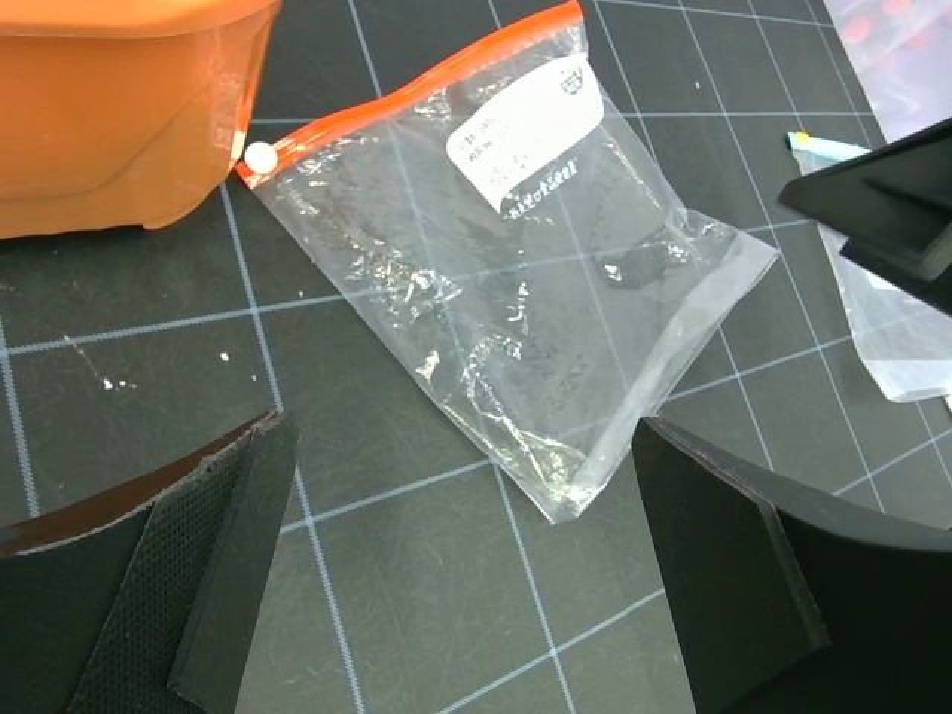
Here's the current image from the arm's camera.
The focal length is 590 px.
Which way should I jog the tool to line it up with the orange zipper, left or right?
right

Given the gripper's current pointing direction, how far ahead of the fingertips is the white printed label @ column 554, row 104 (cm)? Round it. Just the number.
29

Is the white printed label @ column 554, row 104 to the gripper's left or to its right?
right

Find the depth of the bag @ column 487, row 211. Report lengths in cm. Round it. Just the number.
37

Would a 20 cm advance of the TCP along its approach vector fall short of the orange zipper?
yes

